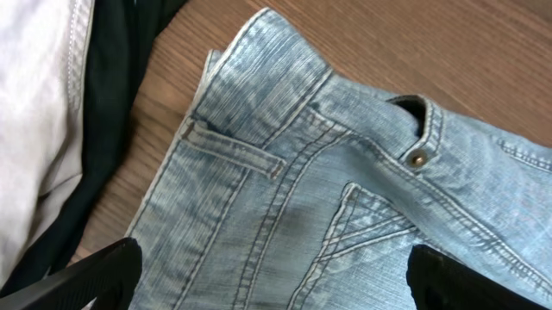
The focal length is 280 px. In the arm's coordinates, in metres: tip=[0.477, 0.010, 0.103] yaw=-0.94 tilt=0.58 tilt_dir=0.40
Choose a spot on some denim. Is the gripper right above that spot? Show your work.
Denim: at (291, 205)
Going straight down, the gripper lands at: (253, 220)
Gap right in the image ≈ 0.027 m
Gap up in the image ≈ 0.010 m
Image right, in the arm's axes = (cos(yaw), sin(yaw)) = (cos(-0.94), sin(-0.94)) = (0.590, -0.808)
Image up, in the arm's axes = (-sin(yaw), cos(yaw)) = (0.808, 0.590)
Move = gap right × image right + gap up × image up = 0.027 × (0.590, -0.808) + 0.010 × (0.808, 0.590) = (0.024, -0.016) m
Target = tip + move = (0.477, 0.010) + (0.024, -0.016) = (0.501, -0.006) m
Distance to move = √(0.024² + (-0.016)²) = 0.029 m
Lined up (within 0.02 m)? 0.029 ≥ 0.02, so no
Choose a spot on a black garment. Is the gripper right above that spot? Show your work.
Black garment: at (129, 22)
Going straight down, the gripper lands at: (253, 220)
Gap right in the image ≈ -0.082 m
Gap up in the image ≈ 0.124 m
Image right, in the arm's axes = (cos(yaw), sin(yaw)) = (cos(-0.94), sin(-0.94)) = (0.590, -0.808)
Image up, in the arm's axes = (-sin(yaw), cos(yaw)) = (0.808, 0.590)
Move = gap right × image right + gap up × image up = -0.082 × (0.590, -0.808) + 0.124 × (0.808, 0.590) = (0.052, 0.139) m
Target = tip + move = (0.477, 0.010) + (0.052, 0.139) = (0.529, 0.149) m
Distance to move = √(0.052² + 0.139²) = 0.148 m
Lined up (within 0.02 m)? 0.148 ≥ 0.02, so no
